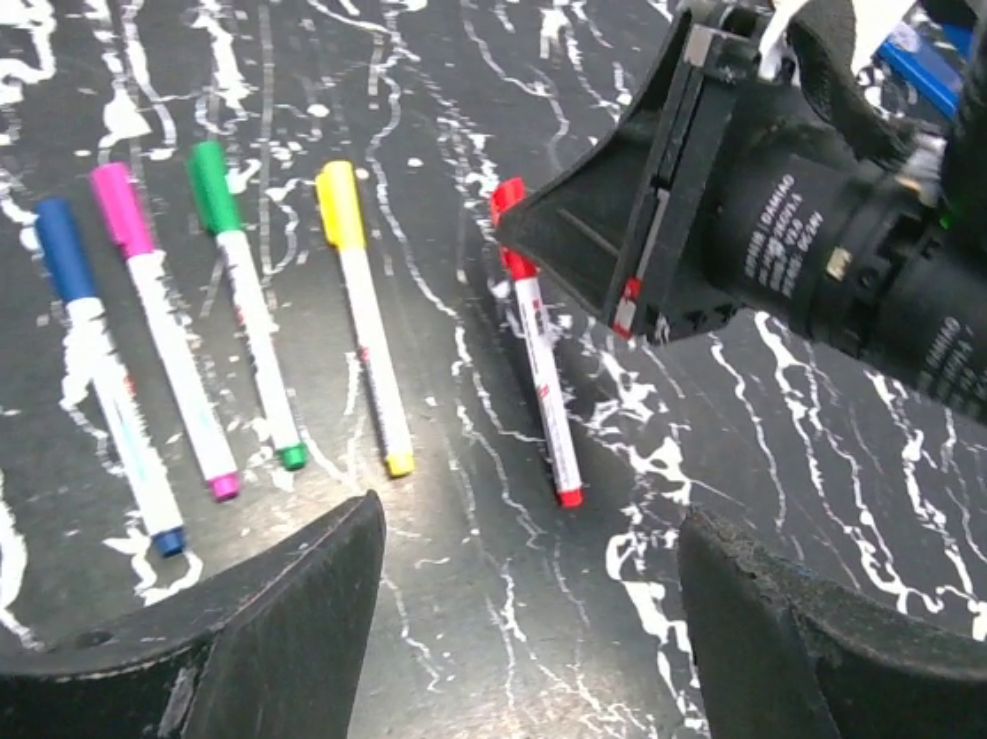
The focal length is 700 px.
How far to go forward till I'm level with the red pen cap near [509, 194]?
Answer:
7.0 in
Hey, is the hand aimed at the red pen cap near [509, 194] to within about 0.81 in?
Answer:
No
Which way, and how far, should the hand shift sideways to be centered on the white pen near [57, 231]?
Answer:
Left: 7.0 in
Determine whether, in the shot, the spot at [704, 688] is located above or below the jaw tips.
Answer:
Below
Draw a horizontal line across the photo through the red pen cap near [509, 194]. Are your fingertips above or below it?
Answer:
Below
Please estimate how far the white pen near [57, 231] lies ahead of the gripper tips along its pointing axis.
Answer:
5.5 in
